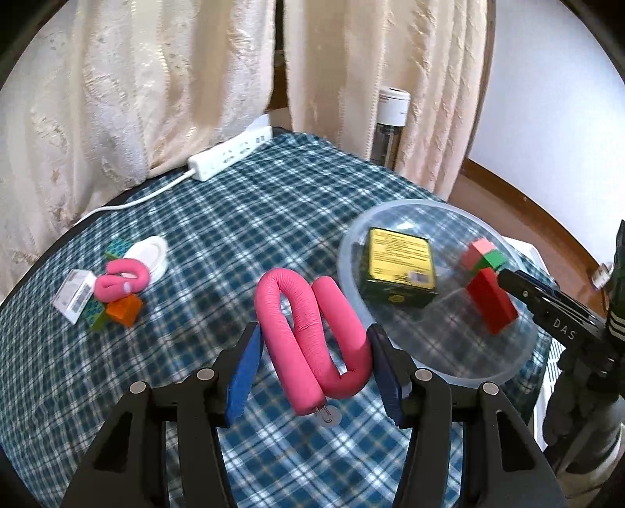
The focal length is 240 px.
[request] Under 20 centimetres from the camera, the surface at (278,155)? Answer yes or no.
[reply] No.
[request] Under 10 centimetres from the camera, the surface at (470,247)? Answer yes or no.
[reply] No.
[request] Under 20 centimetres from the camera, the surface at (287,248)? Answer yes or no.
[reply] No.
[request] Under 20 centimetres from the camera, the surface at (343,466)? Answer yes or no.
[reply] Yes.
